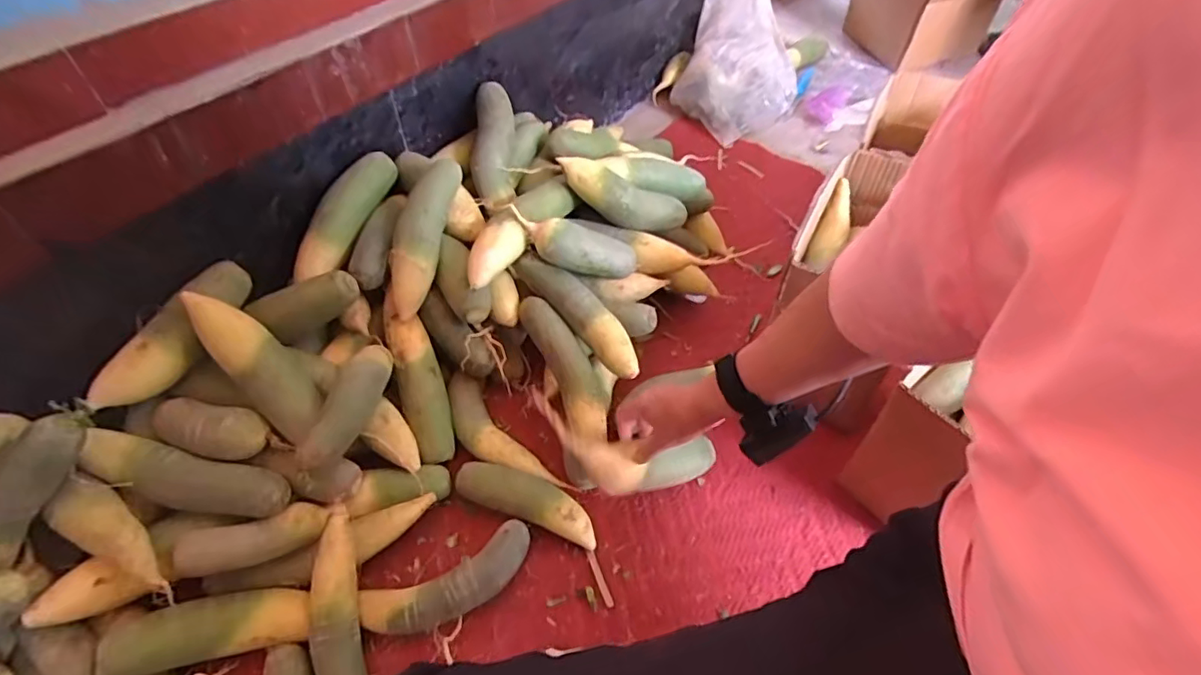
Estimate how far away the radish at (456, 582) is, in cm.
62.9
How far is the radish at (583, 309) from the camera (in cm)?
75.6
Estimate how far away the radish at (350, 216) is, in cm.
77.5
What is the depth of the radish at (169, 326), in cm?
63.9
